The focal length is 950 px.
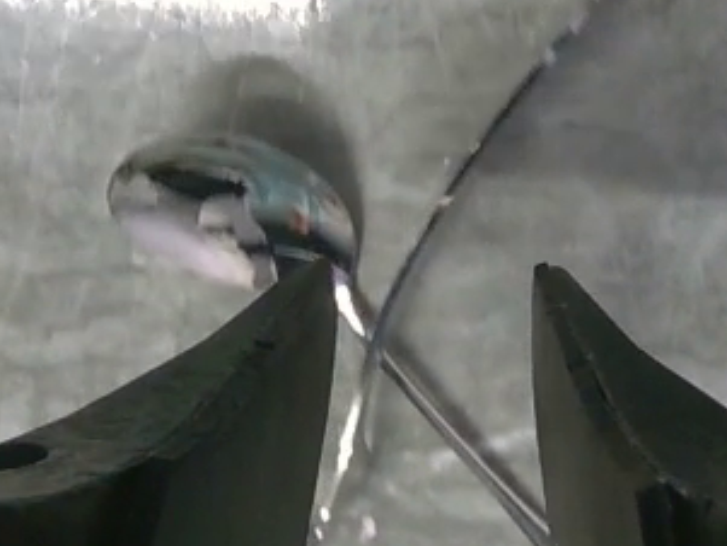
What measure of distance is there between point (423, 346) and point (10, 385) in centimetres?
9.8

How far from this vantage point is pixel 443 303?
188 millimetres

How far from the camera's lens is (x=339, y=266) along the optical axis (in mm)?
181

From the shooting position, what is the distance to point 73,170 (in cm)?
18.7

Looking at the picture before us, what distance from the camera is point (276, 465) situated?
0.112m

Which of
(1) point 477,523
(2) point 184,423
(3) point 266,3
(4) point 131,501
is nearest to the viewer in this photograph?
(4) point 131,501

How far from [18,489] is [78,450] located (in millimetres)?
14

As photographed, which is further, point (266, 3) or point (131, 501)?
point (266, 3)

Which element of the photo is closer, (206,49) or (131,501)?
(131,501)

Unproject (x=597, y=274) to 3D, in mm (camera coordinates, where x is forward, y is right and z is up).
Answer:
(176, 44, 0)

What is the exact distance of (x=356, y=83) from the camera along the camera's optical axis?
163 millimetres

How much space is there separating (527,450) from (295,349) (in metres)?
0.101

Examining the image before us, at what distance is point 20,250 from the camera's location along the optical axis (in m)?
0.202

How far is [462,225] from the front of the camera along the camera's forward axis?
0.176m

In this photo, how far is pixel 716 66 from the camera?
146mm

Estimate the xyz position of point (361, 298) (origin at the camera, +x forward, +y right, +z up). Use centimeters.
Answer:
(19.1, 0.0, -0.5)

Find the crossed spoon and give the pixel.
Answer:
(233, 201)

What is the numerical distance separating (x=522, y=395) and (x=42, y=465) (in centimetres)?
13.4
